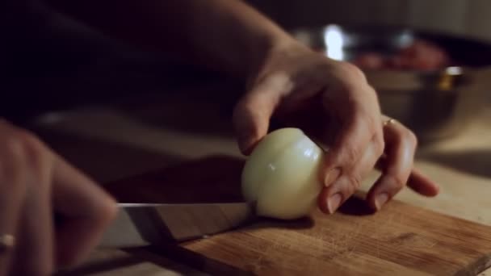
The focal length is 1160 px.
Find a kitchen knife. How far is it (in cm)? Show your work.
Pixel: (172, 222)
Endpoints: (104, 233), (253, 212)
Size in pixels = sqrt((253 - 104)^2 + (233 - 212)^2) = 150 px
Actual size: about 12.5 cm
Distance from the camera = focal length * actual size / size in pixels = 1160 * 12.5 / 150 = 96.7 cm
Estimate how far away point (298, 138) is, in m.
1.03
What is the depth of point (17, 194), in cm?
79.1
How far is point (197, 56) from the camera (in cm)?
127.7
